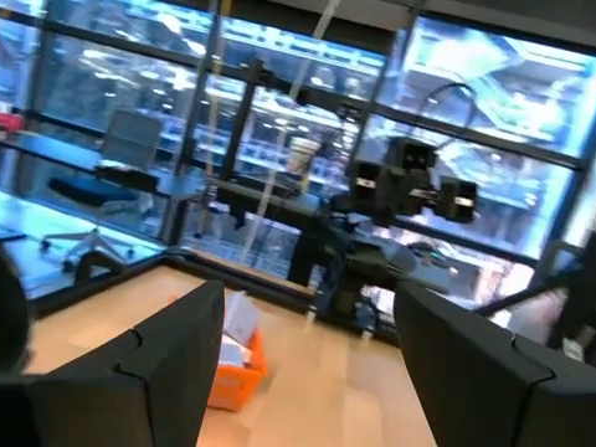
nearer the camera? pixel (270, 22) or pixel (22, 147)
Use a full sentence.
Of pixel (270, 22) and pixel (22, 147), the lower depth value goes to pixel (22, 147).
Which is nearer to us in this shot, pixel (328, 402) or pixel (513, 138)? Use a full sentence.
The nearer to the camera, of pixel (328, 402) and pixel (513, 138), is pixel (328, 402).
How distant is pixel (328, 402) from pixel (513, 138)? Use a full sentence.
The actual distance between pixel (513, 138) and pixel (328, 402) is close to 3.43 m.
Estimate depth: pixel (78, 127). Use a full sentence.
Seen from the camera, pixel (78, 127) lies at a depth of 3.51 m.
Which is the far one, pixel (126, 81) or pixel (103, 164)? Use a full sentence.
Of pixel (126, 81) and pixel (103, 164), the more remote from the camera is pixel (126, 81).
